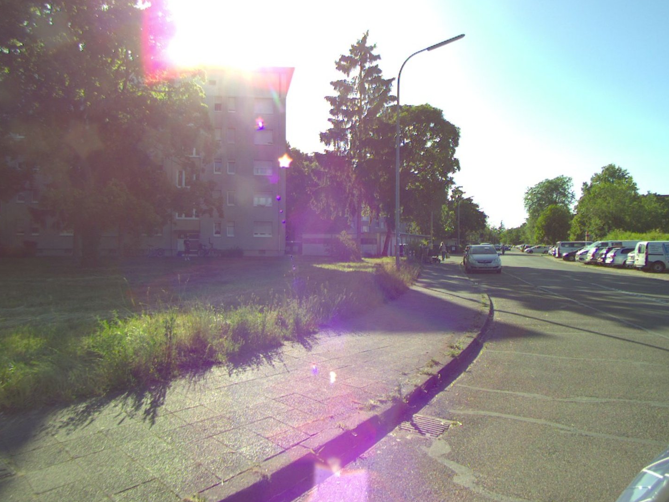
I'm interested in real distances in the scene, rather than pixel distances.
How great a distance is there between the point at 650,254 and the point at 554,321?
77.5ft

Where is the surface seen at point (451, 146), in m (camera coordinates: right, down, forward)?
(9.66, -8.47, 39.89)

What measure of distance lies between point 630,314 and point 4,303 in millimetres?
13336

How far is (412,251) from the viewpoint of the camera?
30612 mm

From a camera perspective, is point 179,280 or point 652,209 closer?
point 179,280

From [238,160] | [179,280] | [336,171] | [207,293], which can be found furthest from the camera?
[238,160]

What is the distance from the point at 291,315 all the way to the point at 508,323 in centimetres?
452

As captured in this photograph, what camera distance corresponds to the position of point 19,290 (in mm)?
11791

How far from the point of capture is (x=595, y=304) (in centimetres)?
1226

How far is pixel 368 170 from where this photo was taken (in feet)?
110

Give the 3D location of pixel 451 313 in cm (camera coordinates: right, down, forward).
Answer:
(246, 128, 1017)

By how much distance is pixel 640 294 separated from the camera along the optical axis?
48.7 ft

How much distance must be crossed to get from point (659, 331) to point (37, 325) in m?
10.4

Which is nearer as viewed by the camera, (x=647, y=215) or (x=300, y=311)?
(x=300, y=311)

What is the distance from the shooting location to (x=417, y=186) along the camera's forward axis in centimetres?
3837

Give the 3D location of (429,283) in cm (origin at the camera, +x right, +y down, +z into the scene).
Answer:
(342, 113, 1735)

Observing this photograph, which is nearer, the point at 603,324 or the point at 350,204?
the point at 603,324

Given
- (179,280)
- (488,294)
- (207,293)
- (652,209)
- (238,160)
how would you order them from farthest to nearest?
(652,209), (238,160), (179,280), (488,294), (207,293)

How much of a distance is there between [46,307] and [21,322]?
1.94m

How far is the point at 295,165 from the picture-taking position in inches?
2233

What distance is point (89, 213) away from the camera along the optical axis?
15.8 metres

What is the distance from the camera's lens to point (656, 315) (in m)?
10.6

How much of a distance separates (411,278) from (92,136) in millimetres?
15995
